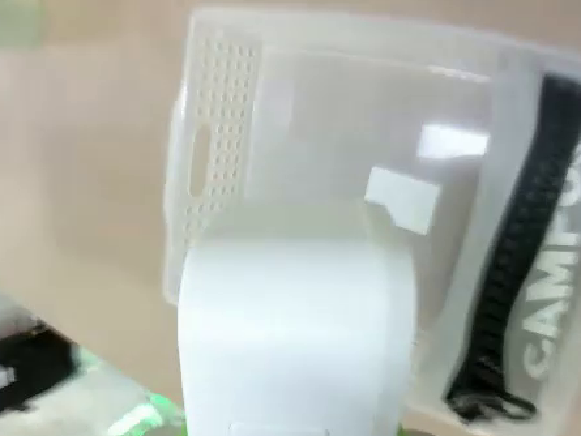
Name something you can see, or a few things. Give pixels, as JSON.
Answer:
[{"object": "grey pouch", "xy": [538, 325]}]

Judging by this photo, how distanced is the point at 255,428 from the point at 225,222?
4.3cm

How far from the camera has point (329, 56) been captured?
0.32 meters

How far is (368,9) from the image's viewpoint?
1.031 feet

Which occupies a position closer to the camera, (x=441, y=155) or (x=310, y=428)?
(x=310, y=428)

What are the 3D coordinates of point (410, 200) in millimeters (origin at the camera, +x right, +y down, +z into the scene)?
(78, -12, 304)

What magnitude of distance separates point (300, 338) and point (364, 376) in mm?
14

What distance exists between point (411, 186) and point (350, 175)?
45 mm

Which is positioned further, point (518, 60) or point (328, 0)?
point (328, 0)

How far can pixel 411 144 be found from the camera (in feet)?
0.99

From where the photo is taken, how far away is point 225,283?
0.09 m

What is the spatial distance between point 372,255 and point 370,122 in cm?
24.1

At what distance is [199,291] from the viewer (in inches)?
3.33

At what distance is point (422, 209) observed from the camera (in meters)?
0.30

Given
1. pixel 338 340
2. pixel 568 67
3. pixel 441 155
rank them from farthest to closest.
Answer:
pixel 441 155
pixel 568 67
pixel 338 340

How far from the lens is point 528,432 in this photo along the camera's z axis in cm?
27.3

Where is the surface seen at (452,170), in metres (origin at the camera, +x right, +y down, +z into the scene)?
(0.101, -0.031, 0.285)

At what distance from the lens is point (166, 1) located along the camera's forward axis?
400 millimetres
